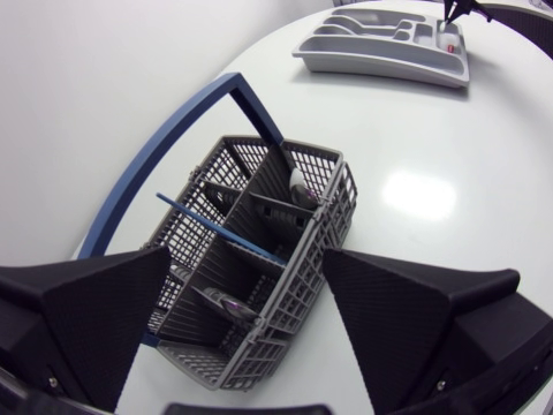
The distance from the camera to the thin blue stick at pixel (217, 227) comes out to 0.21 m.
From the viewpoint of this photo, point (354, 112) is 0.41 m away.
Of point (174, 123) and point (46, 223), the one with the larger depth is point (46, 223).
Looking through the camera, point (236, 251) is about 0.23 m away.
A string stretched from point (174, 123) to the thin blue stick at pixel (217, 227) would measure 0.09 m.
The camera sees point (318, 97) at a depth of 0.46 m.
